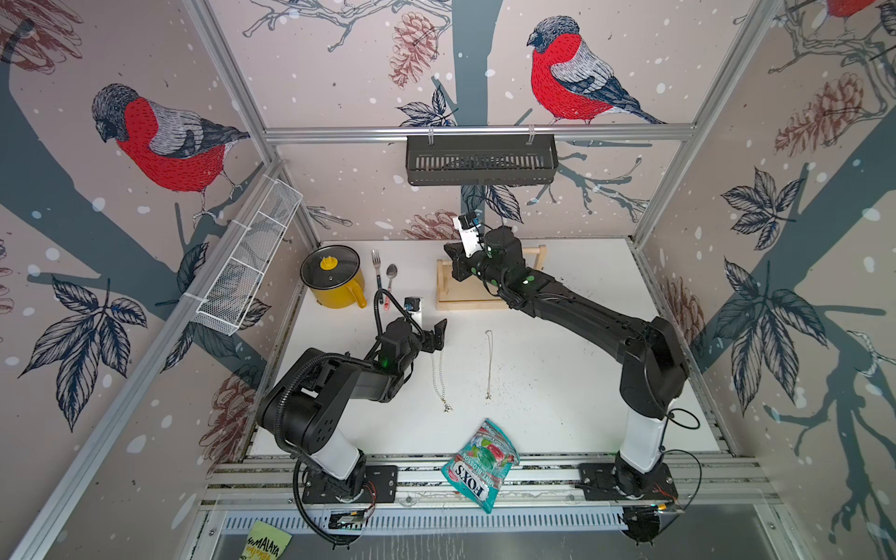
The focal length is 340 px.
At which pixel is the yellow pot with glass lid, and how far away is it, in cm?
(335, 276), 97.6 cm
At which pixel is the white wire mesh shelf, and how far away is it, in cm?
(223, 309), 73.3 cm
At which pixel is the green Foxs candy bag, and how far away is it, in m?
(491, 446), 0.762 m
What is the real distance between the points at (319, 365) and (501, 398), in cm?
50.2
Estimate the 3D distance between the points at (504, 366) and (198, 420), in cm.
71.6
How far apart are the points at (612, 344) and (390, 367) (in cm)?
45.4
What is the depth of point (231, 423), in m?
0.835
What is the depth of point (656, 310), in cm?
106.0
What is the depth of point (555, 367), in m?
0.927
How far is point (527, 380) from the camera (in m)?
0.903
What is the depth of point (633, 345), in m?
0.492
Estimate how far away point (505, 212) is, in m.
1.200
